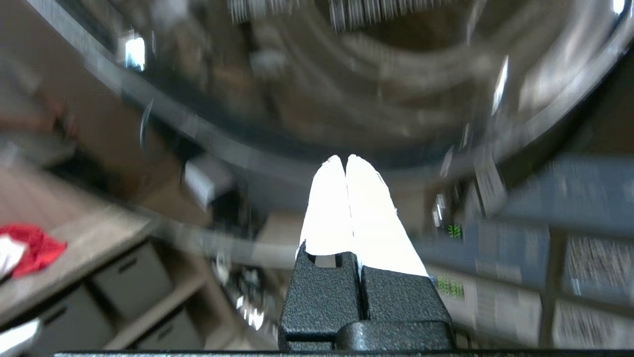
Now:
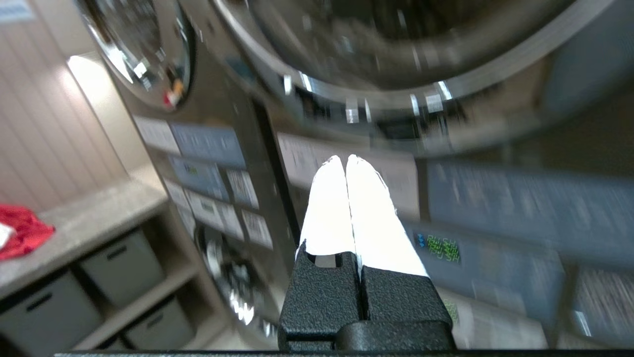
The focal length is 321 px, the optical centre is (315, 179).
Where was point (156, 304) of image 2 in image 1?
[166, 315]
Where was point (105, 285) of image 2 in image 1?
[117, 298]
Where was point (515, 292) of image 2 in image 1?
[514, 265]
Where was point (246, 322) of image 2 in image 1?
[257, 328]
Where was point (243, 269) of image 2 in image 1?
[253, 273]
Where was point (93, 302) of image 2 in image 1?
[105, 316]
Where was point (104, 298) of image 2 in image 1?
[116, 311]
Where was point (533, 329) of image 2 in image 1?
[531, 299]
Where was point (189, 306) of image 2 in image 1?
[197, 317]
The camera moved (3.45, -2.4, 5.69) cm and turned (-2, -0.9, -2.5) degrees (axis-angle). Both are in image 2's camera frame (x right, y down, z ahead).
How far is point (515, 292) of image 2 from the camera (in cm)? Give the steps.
Match in image 1: (514, 265)
Lens distortion: small
Without the rotation = (514, 265) rotated by (2, 0.9, 2.5) degrees = (515, 263)
Disparity in y = 263 - 292 = -29 px
Pixels from centre = 263 - 179 = 84 px
Depth = (focal length * move down - pixels from centre * move ahead) / disparity = (321 * (-2.4) - 84 * 5.69) / (-29) = (-770.4 - 477.96) / (-29) = -1248.36 / (-29) = 43.0 cm
